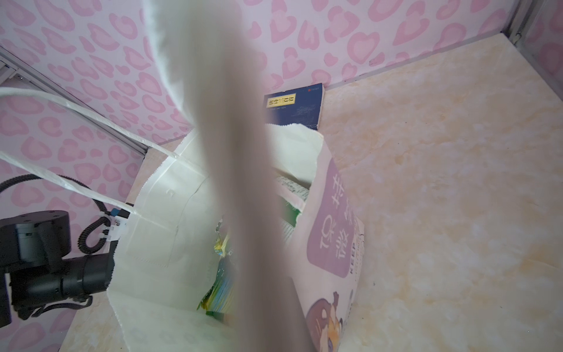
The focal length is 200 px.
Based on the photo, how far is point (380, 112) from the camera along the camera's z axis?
1.445ft

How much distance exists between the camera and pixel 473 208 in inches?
11.76

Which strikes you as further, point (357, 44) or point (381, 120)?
point (357, 44)

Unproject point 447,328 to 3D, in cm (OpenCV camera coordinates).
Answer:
(21.8, 18.3, 25.4)

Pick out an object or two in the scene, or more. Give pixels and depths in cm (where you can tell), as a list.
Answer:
- dark blue card (297, 106): 54.2 cm
- bag (152, 219)

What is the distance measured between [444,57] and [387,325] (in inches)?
20.42

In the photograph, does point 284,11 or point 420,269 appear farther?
point 284,11

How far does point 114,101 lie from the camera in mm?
673

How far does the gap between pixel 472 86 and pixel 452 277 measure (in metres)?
0.342

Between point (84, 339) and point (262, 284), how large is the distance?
715mm

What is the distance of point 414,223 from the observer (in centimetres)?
32.1

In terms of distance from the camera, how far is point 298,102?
0.544m

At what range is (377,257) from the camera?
320 millimetres

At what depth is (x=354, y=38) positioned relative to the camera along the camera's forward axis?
18.40 inches

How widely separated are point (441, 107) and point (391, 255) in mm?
293

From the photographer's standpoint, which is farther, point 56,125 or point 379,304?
point 56,125

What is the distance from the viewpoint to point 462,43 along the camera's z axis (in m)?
0.447

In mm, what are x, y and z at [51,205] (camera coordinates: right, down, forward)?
(-701, 82, 604)
